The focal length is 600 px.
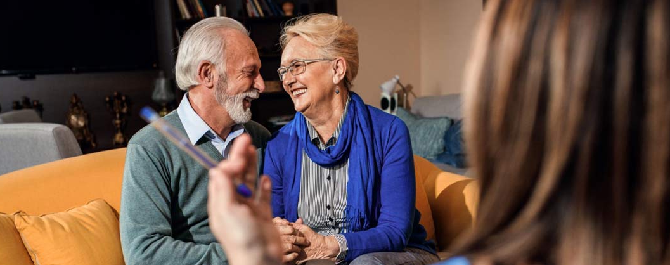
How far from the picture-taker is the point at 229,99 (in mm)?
1823

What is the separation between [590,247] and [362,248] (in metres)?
1.18

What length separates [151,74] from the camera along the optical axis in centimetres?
505

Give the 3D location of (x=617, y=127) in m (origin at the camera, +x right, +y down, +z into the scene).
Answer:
(0.24, 0.00, 0.52)

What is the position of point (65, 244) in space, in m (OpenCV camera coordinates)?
(-0.78, 0.33, 1.75)

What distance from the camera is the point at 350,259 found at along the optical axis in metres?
1.69

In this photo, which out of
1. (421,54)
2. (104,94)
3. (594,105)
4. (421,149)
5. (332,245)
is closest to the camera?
(594,105)

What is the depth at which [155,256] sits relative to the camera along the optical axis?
157 cm

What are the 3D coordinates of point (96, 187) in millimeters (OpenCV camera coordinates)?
(-831, 191, 2095)

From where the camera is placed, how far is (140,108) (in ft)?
16.4

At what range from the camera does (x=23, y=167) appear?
2.74m

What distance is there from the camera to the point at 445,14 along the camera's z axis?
526 centimetres

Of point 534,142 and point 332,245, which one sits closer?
point 534,142

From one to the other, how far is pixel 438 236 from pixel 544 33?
1.86m

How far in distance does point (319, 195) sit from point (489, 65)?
51.5 inches

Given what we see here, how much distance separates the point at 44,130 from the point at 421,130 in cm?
243

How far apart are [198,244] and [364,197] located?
1.61 feet

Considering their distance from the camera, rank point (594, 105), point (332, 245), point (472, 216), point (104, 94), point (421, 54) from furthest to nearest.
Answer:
point (421, 54) → point (104, 94) → point (472, 216) → point (332, 245) → point (594, 105)

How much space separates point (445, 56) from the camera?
5324 millimetres

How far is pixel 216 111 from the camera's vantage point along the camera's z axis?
1830mm

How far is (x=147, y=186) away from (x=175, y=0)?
139 inches

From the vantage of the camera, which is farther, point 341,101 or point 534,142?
point 341,101

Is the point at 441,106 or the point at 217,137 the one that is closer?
the point at 217,137
